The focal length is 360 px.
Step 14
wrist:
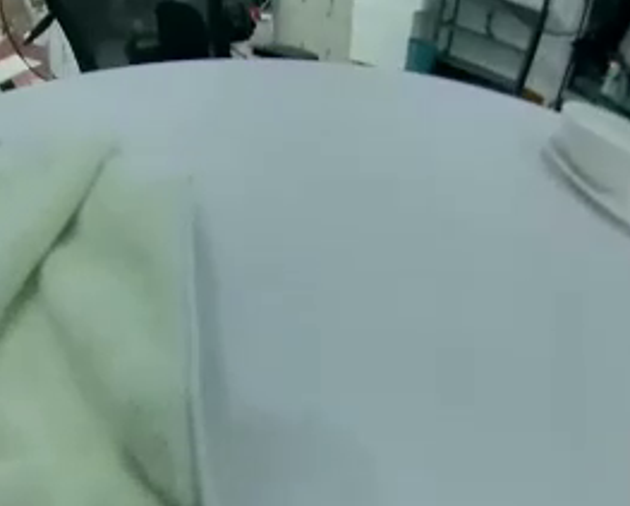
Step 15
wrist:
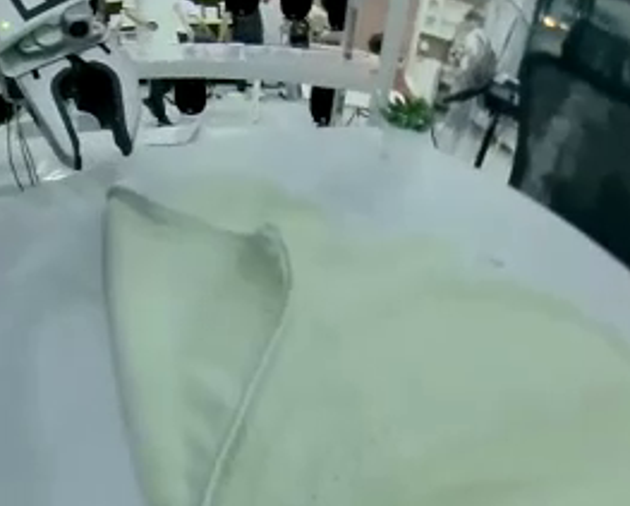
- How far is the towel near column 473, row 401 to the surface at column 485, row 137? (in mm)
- 1748 millimetres.
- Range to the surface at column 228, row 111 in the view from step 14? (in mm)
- 338 millimetres.
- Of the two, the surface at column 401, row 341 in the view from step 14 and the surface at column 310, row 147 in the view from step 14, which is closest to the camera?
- The surface at column 401, row 341 in the view from step 14.
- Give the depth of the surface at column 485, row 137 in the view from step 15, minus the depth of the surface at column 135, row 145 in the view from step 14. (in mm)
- 1412 millimetres.
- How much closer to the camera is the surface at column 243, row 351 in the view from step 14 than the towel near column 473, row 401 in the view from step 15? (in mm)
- 59 millimetres.
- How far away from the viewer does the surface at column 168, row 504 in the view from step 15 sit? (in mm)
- 120 millimetres.
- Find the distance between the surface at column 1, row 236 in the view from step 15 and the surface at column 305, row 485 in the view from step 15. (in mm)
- 330 millimetres.
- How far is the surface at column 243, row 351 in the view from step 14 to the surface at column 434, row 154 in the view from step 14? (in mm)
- 230 millimetres.
